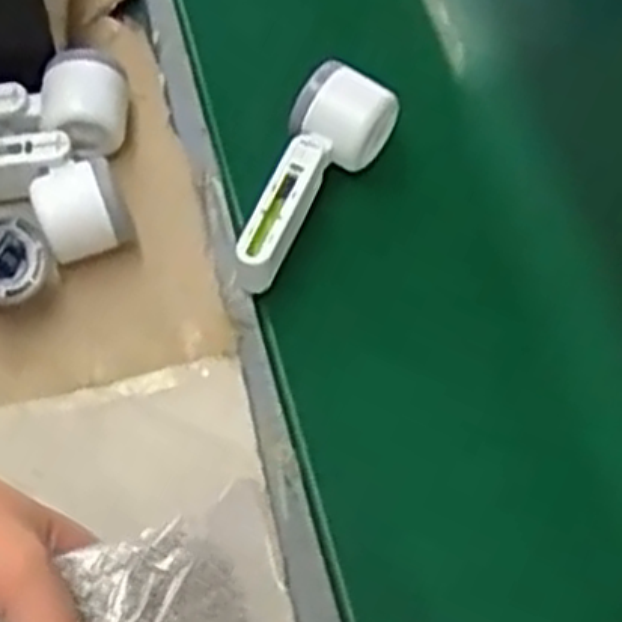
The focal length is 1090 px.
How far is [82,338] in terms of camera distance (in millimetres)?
711

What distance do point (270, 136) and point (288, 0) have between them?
0.115 meters

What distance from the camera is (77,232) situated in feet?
2.339

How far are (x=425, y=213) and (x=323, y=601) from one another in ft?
0.965

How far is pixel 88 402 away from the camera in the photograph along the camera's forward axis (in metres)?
0.671

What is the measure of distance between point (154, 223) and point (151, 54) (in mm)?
153

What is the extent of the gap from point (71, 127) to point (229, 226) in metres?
0.130

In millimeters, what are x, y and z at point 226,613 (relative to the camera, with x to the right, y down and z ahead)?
(-34, 120, 427)

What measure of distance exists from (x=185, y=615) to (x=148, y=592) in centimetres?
1.9

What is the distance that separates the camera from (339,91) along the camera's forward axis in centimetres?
74.6

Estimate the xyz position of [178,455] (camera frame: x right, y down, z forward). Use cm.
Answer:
(-8.2, 8.9, 66.6)

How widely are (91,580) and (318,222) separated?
451mm

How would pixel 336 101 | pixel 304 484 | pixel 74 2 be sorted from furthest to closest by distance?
1. pixel 74 2
2. pixel 336 101
3. pixel 304 484

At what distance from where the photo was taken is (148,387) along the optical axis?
2.217ft

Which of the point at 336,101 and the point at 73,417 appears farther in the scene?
the point at 336,101

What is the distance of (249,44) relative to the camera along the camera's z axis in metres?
0.917

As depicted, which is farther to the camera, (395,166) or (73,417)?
(395,166)

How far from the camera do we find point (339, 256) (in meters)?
0.803

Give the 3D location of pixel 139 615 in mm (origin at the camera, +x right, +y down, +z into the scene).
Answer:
(-66, 117, 411)

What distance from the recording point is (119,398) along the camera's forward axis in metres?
0.671

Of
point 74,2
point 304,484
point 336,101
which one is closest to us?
point 304,484

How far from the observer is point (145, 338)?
70.2cm

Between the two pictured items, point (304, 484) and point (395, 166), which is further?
point (395, 166)
